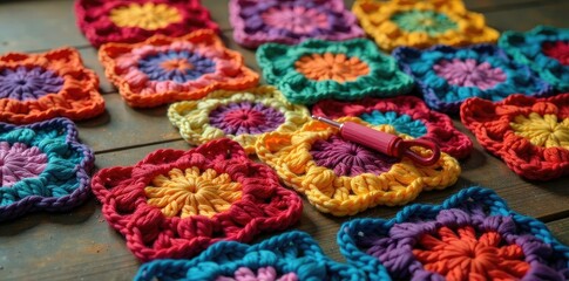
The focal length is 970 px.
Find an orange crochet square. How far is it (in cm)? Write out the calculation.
Location: (174, 68)
Edges: (106, 69), (257, 74)
Apparent size = sqrt((257 - 106)^2 + (74 - 69)^2) = 151 px
True size: about 11.9 cm
Depth = focal length * true size / apparent size = 970 * 11.9 / 151 = 76.4 cm
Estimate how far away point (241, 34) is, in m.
0.808
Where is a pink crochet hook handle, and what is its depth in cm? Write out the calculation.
Location: (385, 142)
Edges: (312, 117), (439, 157)
Apparent size = sqrt((439 - 312)^2 + (157 - 117)^2) = 133 px
True size: about 9.1 cm
Depth = focal length * true size / apparent size = 970 * 9.1 / 133 = 66.4 cm
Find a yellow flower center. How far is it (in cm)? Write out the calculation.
Location: (192, 192)
Edges: (146, 193), (241, 191)
Apparent size = sqrt((241 - 146)^2 + (193 - 191)^2) = 95 px
True size: about 6.2 cm
Depth = focal length * true size / apparent size = 970 * 6.2 / 95 = 63.3 cm
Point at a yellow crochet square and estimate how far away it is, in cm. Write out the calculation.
Location: (350, 169)
Edges: (258, 155), (453, 183)
Apparent size = sqrt((453 - 258)^2 + (183 - 155)^2) = 197 px
True size: about 13.4 cm
Depth = focal length * true size / apparent size = 970 * 13.4 / 197 = 66.0 cm
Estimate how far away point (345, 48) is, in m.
0.804
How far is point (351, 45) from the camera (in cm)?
81.3
